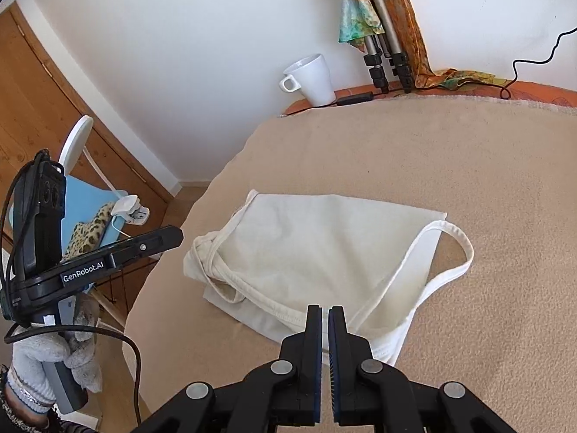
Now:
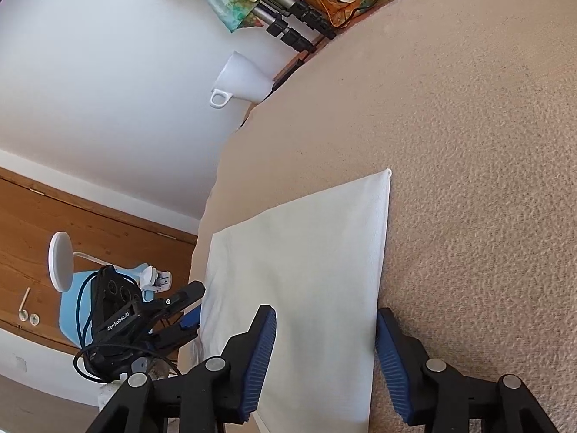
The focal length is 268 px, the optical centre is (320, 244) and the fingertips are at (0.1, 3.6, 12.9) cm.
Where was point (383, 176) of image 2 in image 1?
[442, 215]
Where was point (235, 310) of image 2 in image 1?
[274, 267]
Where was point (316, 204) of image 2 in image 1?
[386, 213]
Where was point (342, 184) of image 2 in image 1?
[410, 206]
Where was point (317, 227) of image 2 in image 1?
[384, 228]
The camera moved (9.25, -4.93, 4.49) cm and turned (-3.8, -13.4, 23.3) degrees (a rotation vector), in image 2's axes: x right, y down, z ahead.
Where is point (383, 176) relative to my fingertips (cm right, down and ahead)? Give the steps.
Match in image 1: (442, 215)
Lens distortion: too large to triangulate
Depth by eye ≈ 13.1 cm
Right of the camera ≈ 3.2 cm
Down from the camera ≈ -3.5 cm
Offset = (right, down, depth) − fingertips = (3.2, -3.5, 13.1) − (0.1, 3.6, 12.9) = (3.1, -7.1, 0.2) cm
Between the fingers? no
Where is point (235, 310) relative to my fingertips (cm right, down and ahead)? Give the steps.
Match in image 1: (274, 267)
Lens distortion: small
Without the rotation = (274, 267) rotated by (3.8, 13.4, -23.3) degrees = (345, 253)
Parallax in x = 345 − 235 = 110 px
Pixels from centre = 345 − 320 = 25 px
Depth = (focal length × move right − pixels from centre × move ahead) ÷ parallax = (268 × 9.25 − 25 × 4.49) ÷ 110 = (2479 − 112.25) ÷ 110 = 2366.75 ÷ 110 = 21.5 cm
Right of the camera ≈ -7.2 cm
Down from the camera ≈ 5.6 cm
Offset = (right, down, depth) − fingertips = (-7.2, 5.6, 21.5) − (0.1, 3.6, 12.9) = (-7.3, 2.0, 8.6) cm
Between the fingers? no
